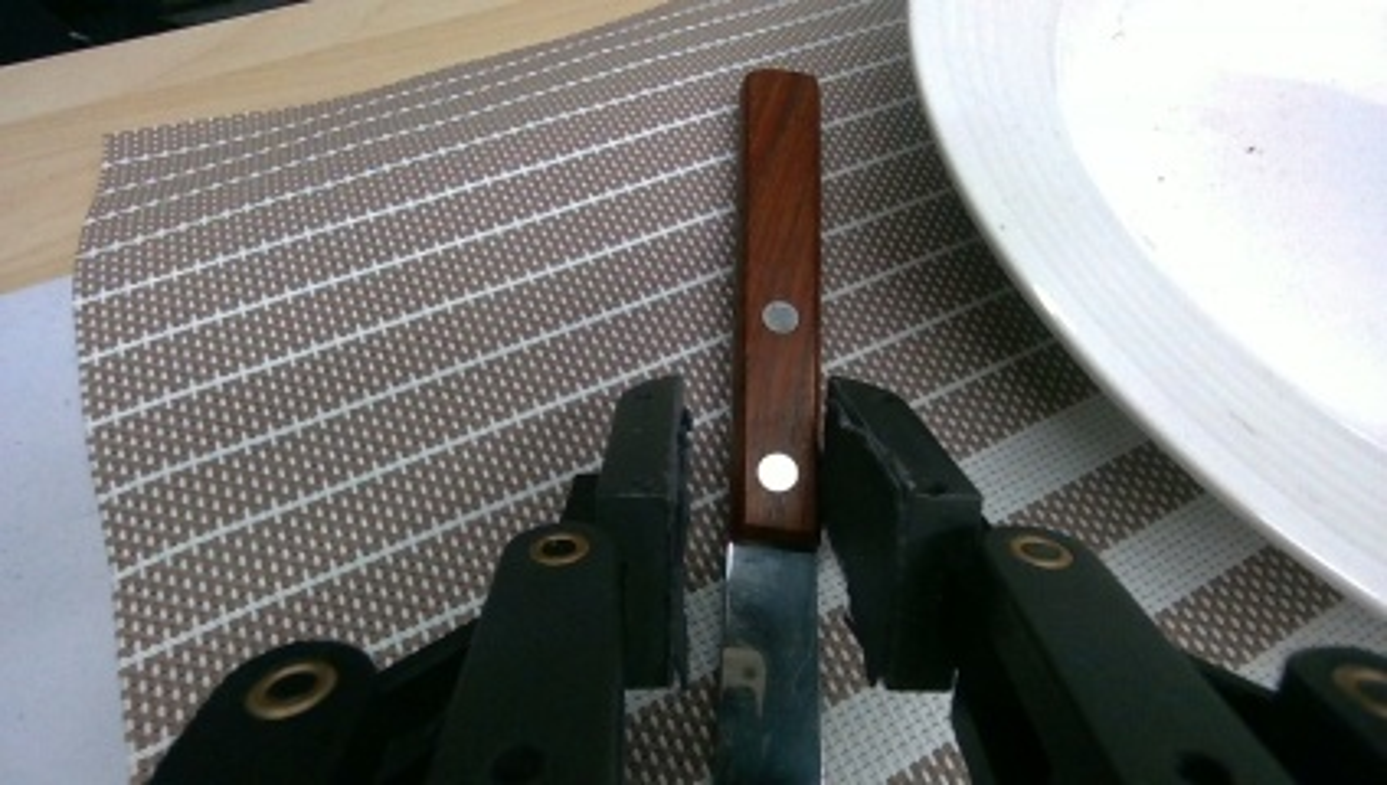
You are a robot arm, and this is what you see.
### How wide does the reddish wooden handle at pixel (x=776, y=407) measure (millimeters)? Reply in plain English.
Edge to edge, the reddish wooden handle at pixel (x=776, y=407) spans 11 mm.

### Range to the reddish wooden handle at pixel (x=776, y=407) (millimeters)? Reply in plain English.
Along the camera's viewing axis, the reddish wooden handle at pixel (x=776, y=407) is 95 mm out.

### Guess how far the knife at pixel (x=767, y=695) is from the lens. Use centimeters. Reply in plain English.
The depth of the knife at pixel (x=767, y=695) is 8.2 cm.

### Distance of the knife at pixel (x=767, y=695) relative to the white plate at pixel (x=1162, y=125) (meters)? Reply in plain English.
The Euclidean distance from the white plate at pixel (x=1162, y=125) to the knife at pixel (x=767, y=695) measures 0.140 m.

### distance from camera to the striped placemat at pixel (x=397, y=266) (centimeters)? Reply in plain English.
In camera coordinates, the striped placemat at pixel (x=397, y=266) has a depth of 12.8 cm.

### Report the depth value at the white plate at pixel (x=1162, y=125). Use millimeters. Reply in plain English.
From the lens, the white plate at pixel (x=1162, y=125) is about 144 mm away.

